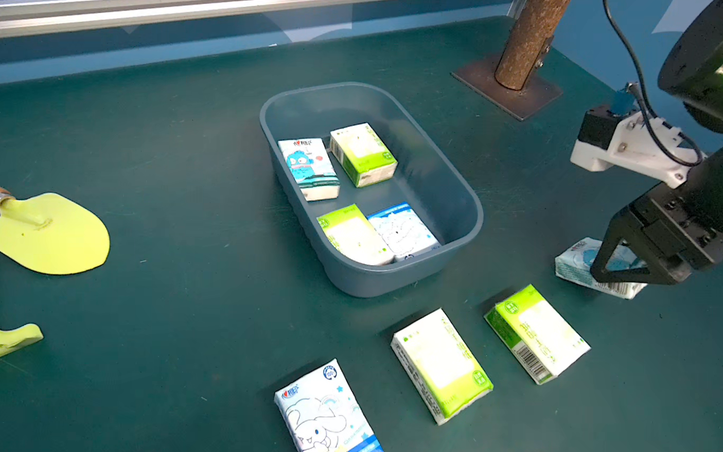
The distance from pixel 432,130 to the rail at 177,2 is 36 centimeters.
The vector from pixel 390,55 to pixel 86,239 has a length of 49 centimeters.
The depth of pixel 432,130 exceeds that of pixel 24,441 by 28 centimeters.
Of the rail at 177,2 and pixel 489,268, nearest the camera position is pixel 489,268.
The distance from the camera to pixel 86,239 exceeds that to pixel 367,436 by 8 centimeters.
Taking depth into account, pixel 25,411 and pixel 367,436 are 24 centimeters apart.
From the lens, pixel 25,411 is about 23 centimeters away.
